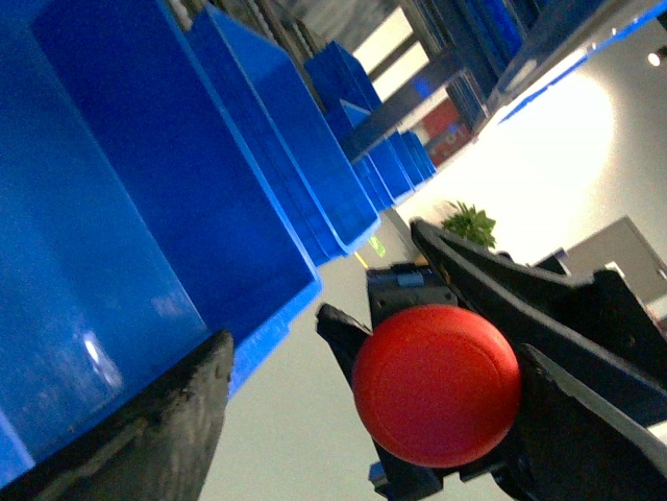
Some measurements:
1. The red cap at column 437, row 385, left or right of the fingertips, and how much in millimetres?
14 millimeters right
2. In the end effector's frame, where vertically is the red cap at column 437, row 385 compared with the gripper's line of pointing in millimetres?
1 millimeter down
